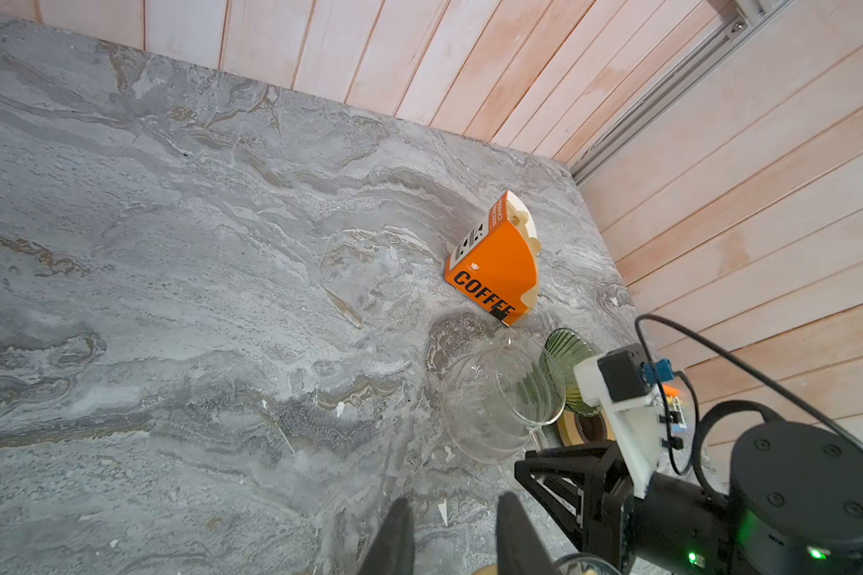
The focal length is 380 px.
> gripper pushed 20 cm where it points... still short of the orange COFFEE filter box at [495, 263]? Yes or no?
Yes
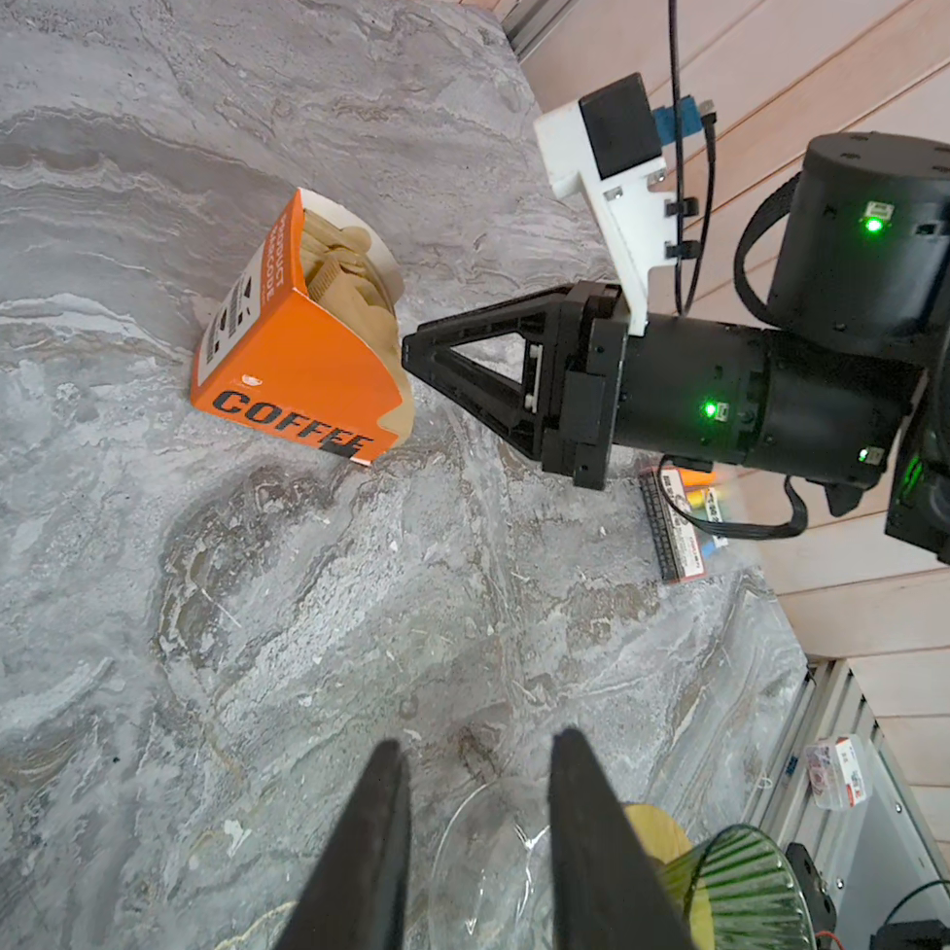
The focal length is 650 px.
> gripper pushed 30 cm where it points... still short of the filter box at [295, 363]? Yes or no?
No
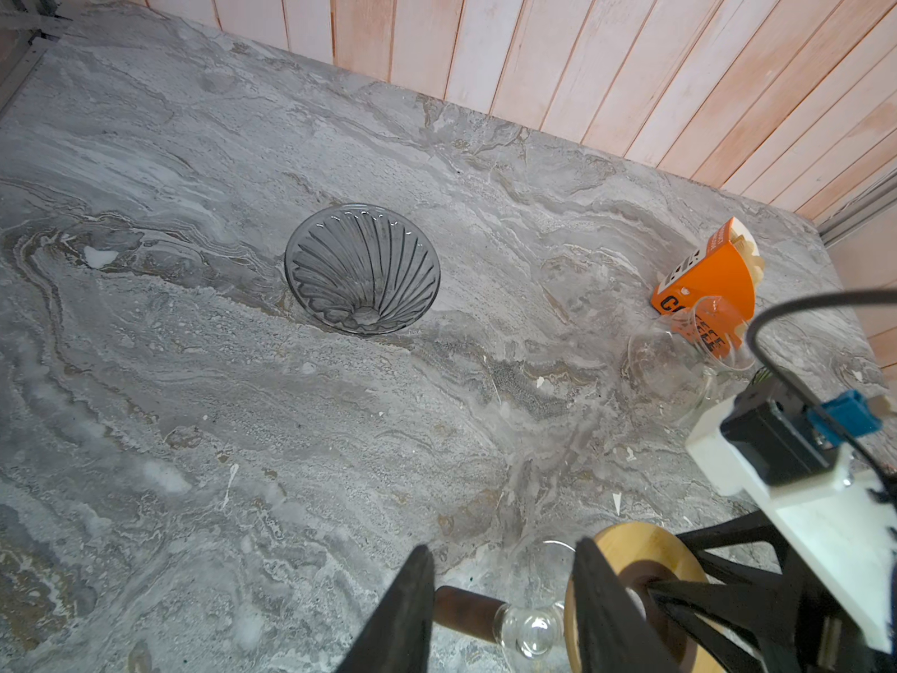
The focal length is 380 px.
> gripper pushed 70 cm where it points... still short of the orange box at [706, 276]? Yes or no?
No
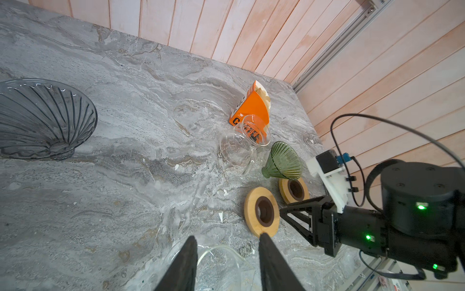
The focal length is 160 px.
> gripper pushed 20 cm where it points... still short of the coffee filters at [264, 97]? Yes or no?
Yes
